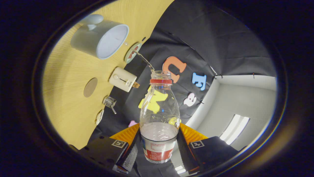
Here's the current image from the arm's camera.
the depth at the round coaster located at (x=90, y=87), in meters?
0.247 m, roughly.
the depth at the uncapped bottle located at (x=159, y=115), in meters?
0.096 m, roughly.
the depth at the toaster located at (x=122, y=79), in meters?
0.436 m, roughly.
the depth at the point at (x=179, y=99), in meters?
1.152 m, roughly.
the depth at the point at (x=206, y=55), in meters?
0.890 m, roughly.
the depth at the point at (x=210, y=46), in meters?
0.687 m, roughly.
